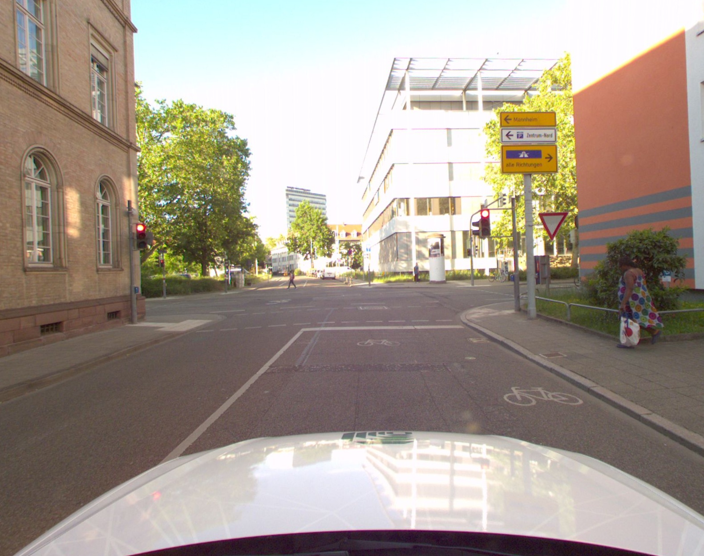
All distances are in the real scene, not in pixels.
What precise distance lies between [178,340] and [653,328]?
33.8ft

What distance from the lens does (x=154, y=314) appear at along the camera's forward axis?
19.1 m

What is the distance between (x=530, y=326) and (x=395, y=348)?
3.72 metres

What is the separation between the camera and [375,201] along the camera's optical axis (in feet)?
216

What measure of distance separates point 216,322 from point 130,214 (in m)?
4.41

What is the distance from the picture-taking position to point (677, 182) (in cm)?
1179

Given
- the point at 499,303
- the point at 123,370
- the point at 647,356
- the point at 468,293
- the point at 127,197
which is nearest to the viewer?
the point at 647,356

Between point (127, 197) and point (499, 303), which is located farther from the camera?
point (499, 303)

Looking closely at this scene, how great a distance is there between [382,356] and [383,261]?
51.7 m

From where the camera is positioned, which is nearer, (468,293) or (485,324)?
(485,324)

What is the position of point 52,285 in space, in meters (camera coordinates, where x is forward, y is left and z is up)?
(10.69, 7.12, -0.17)

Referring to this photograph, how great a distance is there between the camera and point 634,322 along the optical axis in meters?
6.87

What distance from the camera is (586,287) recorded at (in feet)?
36.1

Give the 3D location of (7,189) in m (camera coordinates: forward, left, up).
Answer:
(9.30, 7.13, 1.82)

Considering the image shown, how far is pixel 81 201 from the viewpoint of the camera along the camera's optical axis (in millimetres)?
12037

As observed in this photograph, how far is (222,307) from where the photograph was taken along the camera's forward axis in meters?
20.5

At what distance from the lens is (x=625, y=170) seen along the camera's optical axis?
45.5 ft

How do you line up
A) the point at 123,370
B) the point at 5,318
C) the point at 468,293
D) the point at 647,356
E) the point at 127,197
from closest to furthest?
1. the point at 647,356
2. the point at 123,370
3. the point at 5,318
4. the point at 127,197
5. the point at 468,293

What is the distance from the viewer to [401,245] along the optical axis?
4691 cm

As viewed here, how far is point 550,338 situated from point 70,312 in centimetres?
1137

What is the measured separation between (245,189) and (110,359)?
2921 centimetres

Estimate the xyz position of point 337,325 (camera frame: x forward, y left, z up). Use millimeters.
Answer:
(11957, 364, -1290)

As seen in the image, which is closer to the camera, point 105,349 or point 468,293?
point 105,349
